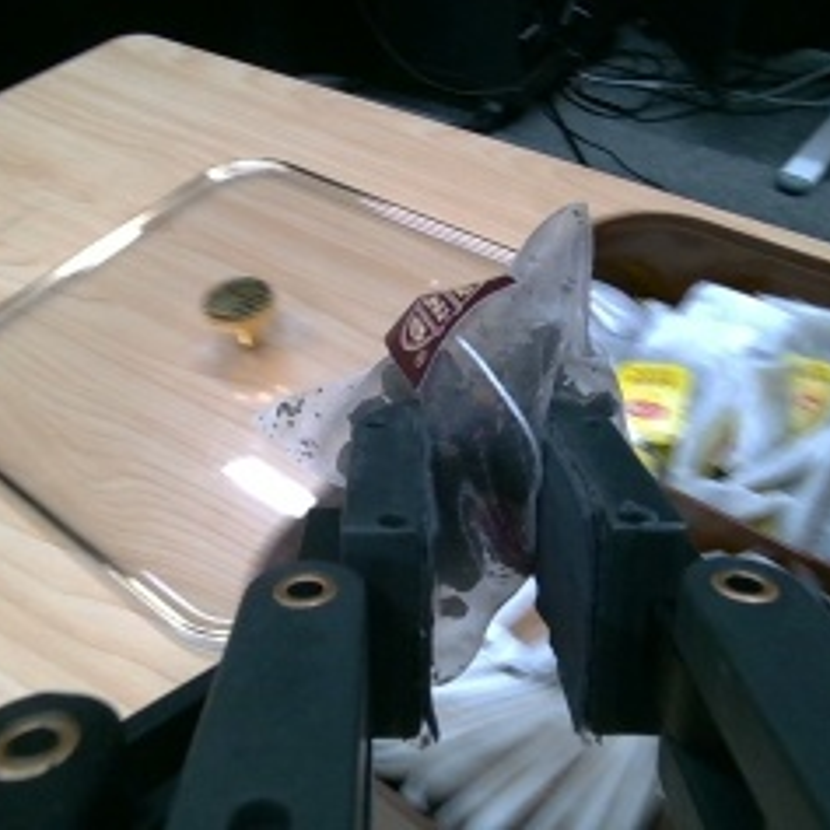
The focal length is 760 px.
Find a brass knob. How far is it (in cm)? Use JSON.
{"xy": [239, 299], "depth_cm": 35.0}
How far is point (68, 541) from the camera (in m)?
0.301
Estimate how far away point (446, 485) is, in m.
0.105
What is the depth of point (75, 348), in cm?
37.7
